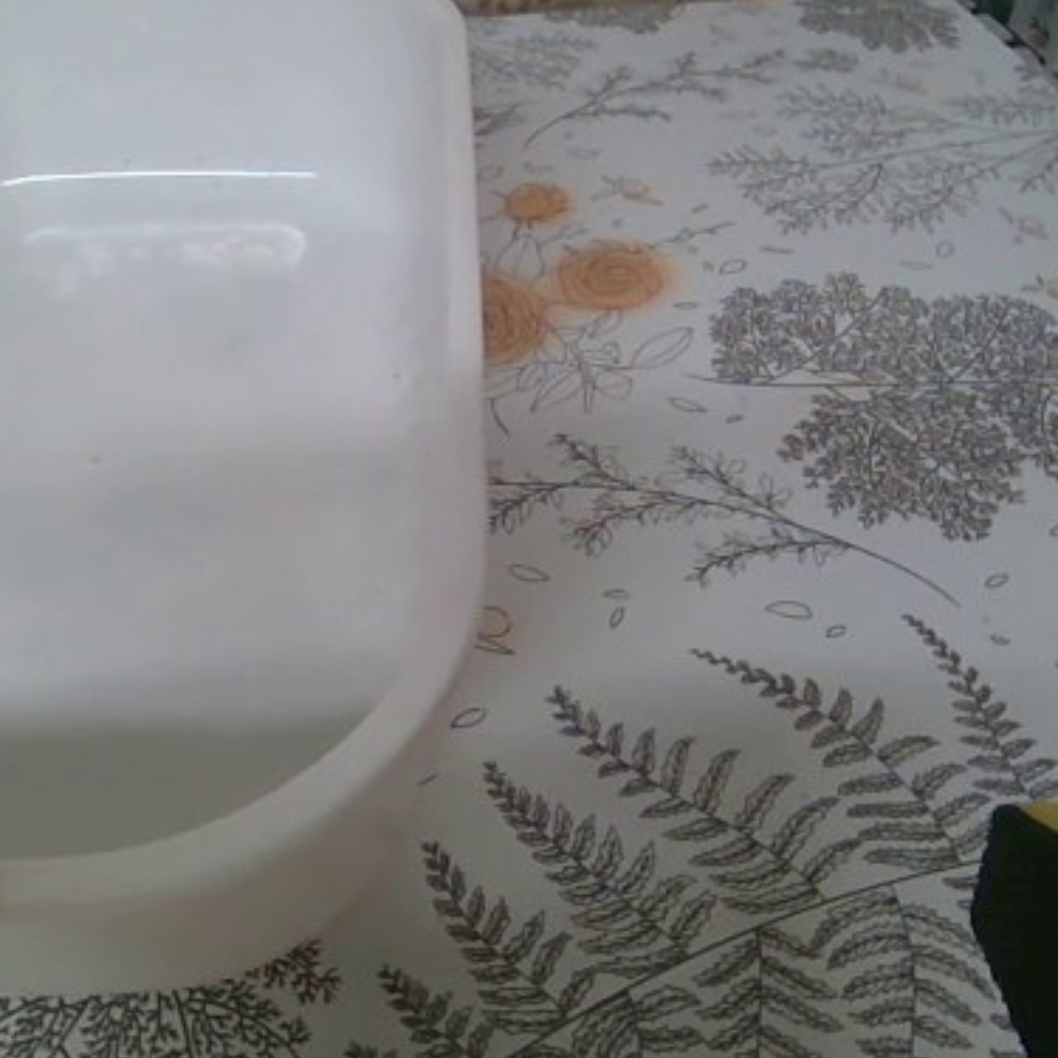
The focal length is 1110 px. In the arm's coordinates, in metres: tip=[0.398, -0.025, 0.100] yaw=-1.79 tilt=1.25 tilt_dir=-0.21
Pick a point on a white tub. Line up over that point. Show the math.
White tub: at (4, 382)
Going straight down, the gripper lands: below the picture
Error right in the picture ≈ -0.103 m
Error up in the picture ≈ 0.156 m
Picture right, in the arm's axes = (cos(yaw), sin(yaw)) = (cos(-1.79), sin(-1.79)) = (-0.217, -0.976)
Picture up, in the arm's axes = (-sin(yaw), cos(yaw)) = (0.976, -0.217)
Move = error right · picture right + error up · picture up = -0.103 · (-0.217, -0.976) + 0.156 · (0.976, -0.217) = (0.175, 0.067) m
Goal = tip + move = (0.398, -0.025) + (0.175, 0.067) = (0.573, 0.042) m
Length of the move = √(0.175² + 0.067²) = 0.187 m
Lined up before moving (within 0.02 m)? 0.187 ≥ 0.02, so no
